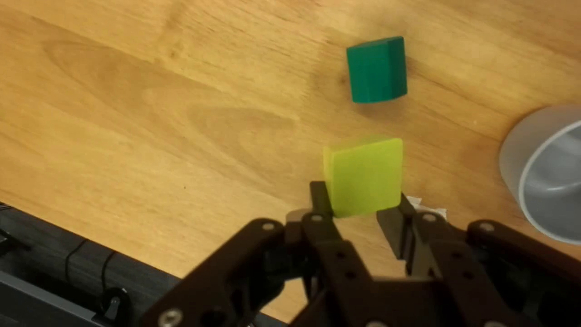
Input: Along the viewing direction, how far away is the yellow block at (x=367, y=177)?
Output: The depth of the yellow block at (x=367, y=177) is 0.144 m.
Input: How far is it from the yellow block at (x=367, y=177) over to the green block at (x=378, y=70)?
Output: A string stretched from the yellow block at (x=367, y=177) to the green block at (x=378, y=70) would measure 0.102 m.
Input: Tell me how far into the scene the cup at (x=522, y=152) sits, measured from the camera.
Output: The cup at (x=522, y=152) lies at roughly 0.213 m from the camera.
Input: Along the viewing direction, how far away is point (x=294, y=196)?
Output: The camera depth at point (x=294, y=196) is 0.308 m.
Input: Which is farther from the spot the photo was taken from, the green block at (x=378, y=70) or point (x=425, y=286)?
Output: Looking at the green block at (x=378, y=70) and point (x=425, y=286), the one further back is the green block at (x=378, y=70).
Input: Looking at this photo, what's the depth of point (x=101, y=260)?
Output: In camera coordinates, point (x=101, y=260) has a depth of 1.464 m.
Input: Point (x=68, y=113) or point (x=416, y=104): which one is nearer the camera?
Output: Point (x=68, y=113) and point (x=416, y=104) differ in depth, and the closer of them is point (x=416, y=104).
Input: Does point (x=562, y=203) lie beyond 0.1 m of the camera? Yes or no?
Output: Yes
